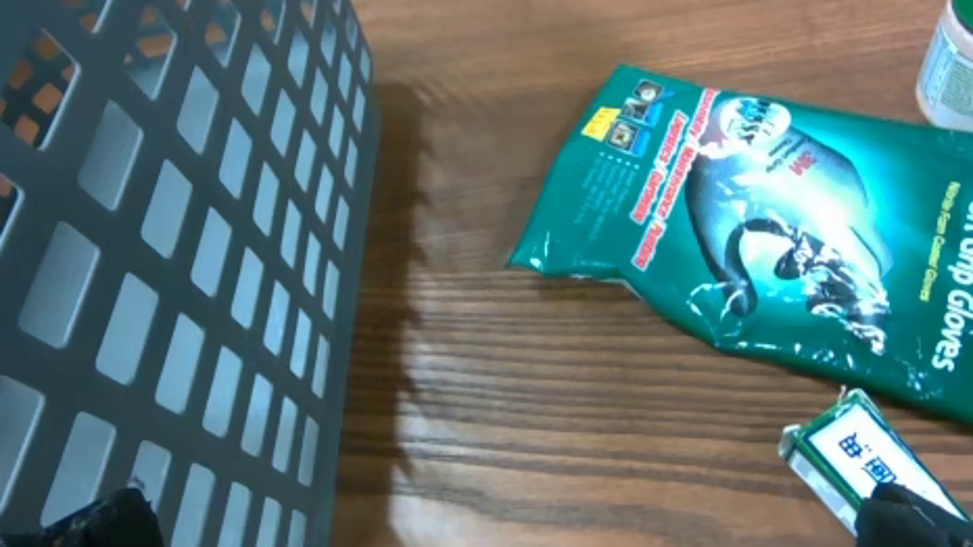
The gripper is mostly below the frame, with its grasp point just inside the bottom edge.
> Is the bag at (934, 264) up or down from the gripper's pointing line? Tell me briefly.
Move the gripper down.
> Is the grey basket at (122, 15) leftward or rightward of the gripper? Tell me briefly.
My answer: left.
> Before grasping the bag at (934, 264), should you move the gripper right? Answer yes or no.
Yes
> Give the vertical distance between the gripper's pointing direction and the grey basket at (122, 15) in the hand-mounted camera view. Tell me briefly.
Jog 5.9 centimeters up.
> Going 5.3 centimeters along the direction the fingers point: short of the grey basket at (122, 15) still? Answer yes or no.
Yes
